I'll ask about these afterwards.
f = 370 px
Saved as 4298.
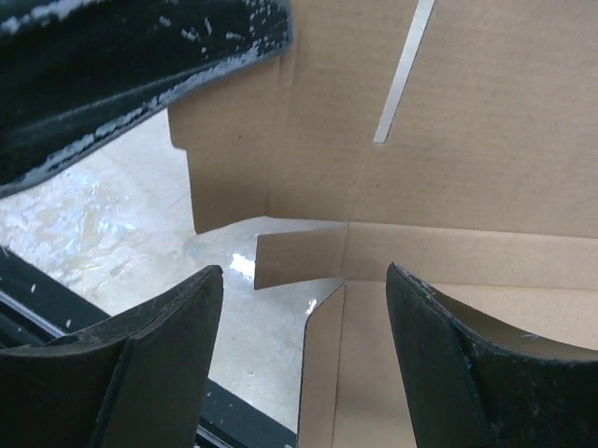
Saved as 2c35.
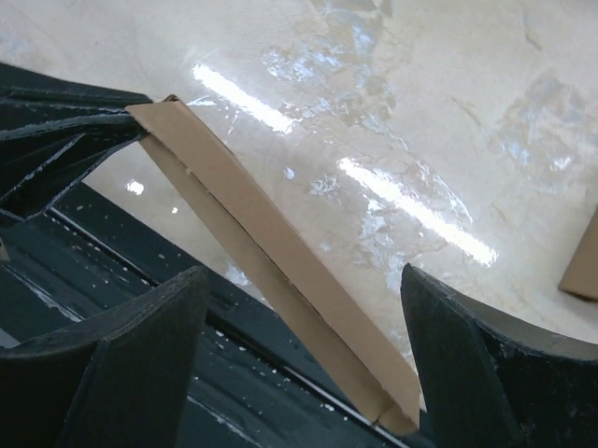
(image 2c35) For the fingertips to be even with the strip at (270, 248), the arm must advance 2.6 cm.
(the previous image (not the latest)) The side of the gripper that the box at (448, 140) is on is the right.
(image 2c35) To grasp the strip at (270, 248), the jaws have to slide left.
